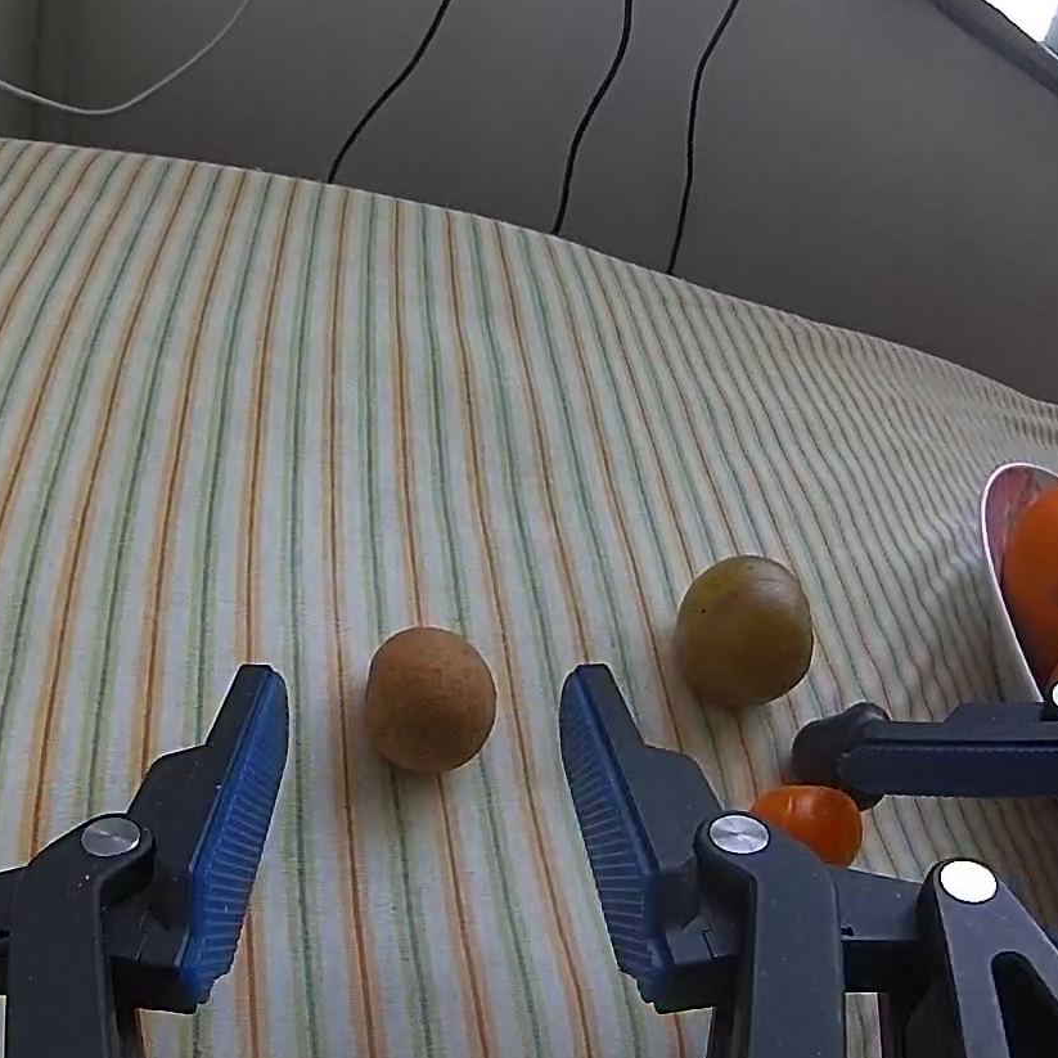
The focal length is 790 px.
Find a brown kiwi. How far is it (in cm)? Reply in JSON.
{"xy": [428, 697], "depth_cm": 13.5}
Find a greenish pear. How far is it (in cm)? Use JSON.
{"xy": [742, 631], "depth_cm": 15.9}
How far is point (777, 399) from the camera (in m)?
0.27
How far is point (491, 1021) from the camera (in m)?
0.11
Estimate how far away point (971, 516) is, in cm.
26.0
